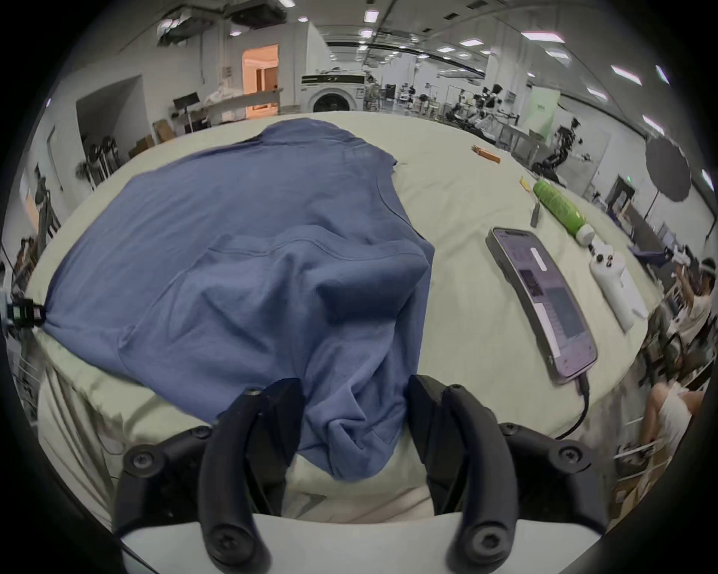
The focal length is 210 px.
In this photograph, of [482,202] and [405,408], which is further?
[482,202]

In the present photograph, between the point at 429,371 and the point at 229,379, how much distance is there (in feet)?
0.42

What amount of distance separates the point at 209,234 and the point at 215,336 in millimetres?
124

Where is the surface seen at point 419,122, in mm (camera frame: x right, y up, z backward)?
(261, 723, -722)

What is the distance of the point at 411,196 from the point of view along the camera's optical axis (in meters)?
0.24

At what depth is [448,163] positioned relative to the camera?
34.8 centimetres

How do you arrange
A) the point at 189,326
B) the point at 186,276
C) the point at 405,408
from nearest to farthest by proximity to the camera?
1. the point at 405,408
2. the point at 189,326
3. the point at 186,276

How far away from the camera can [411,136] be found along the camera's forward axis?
0.47 metres

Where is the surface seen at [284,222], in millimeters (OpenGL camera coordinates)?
(-74, 65, -198)

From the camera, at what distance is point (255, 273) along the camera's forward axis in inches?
6.01

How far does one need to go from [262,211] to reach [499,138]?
6136mm

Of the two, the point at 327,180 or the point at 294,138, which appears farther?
the point at 294,138

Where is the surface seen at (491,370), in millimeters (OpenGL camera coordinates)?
(92, -57, -121)

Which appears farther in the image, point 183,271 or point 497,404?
point 183,271

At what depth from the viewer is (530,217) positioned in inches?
10.06

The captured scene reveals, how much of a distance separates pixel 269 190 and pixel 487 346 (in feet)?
0.94

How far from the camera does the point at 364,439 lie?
0.09 meters

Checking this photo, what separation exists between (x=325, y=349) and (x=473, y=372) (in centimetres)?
10.0

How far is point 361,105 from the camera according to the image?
1526 mm

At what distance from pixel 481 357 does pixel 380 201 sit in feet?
0.61

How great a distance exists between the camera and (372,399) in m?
0.10

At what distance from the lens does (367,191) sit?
0.24 metres

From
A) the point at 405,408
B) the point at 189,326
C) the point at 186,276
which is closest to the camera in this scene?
the point at 405,408
